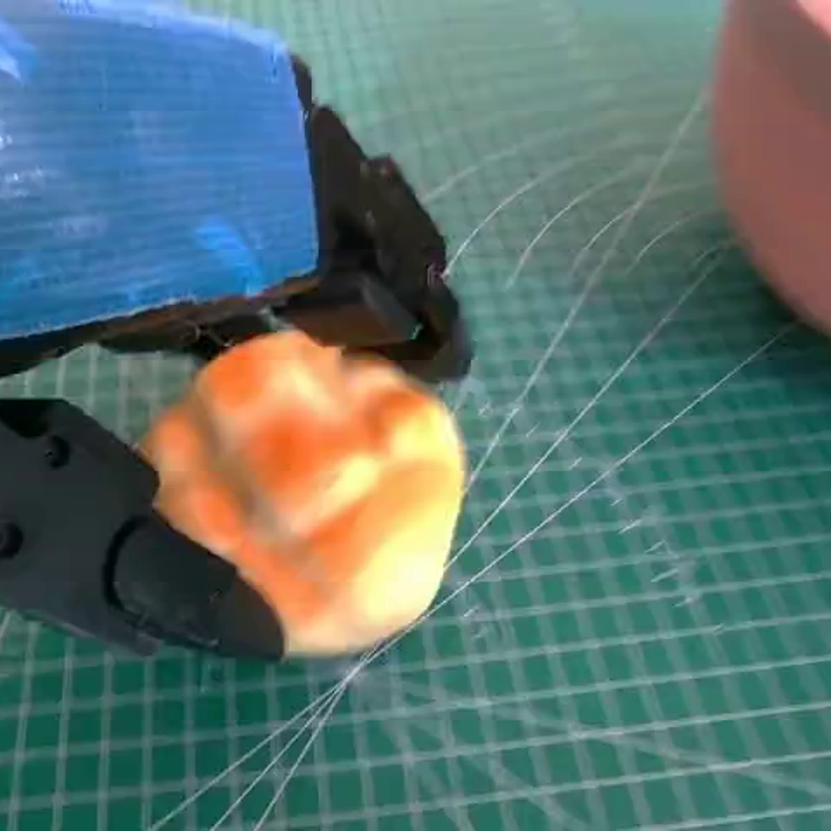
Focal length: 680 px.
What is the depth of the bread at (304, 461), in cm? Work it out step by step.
Physical size ~ 6.0 cm
Edges: (215, 360), (429, 601)
Size in pixels = sqrt((429 - 215)**2 + (601 - 360)**2) = 322 px
Distance from the camera = focal length * physical size / size in pixels = 680 * 6.0 / 322 = 12.7 cm
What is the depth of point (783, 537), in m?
0.172
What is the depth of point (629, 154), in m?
0.248
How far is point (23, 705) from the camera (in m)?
0.152
